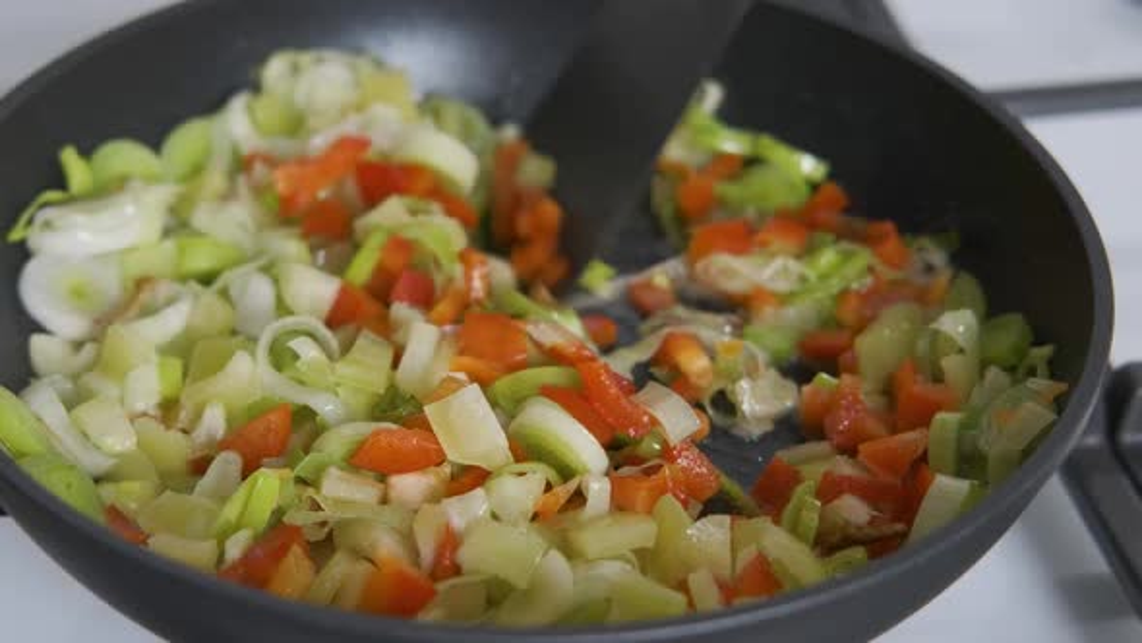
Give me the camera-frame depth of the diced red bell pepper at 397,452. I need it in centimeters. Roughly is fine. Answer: 47cm.
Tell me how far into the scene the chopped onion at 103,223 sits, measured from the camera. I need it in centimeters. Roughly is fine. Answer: 53cm.
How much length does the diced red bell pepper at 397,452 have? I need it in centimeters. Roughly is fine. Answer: 2cm.
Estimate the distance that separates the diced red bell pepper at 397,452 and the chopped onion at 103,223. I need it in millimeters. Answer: 102mm.
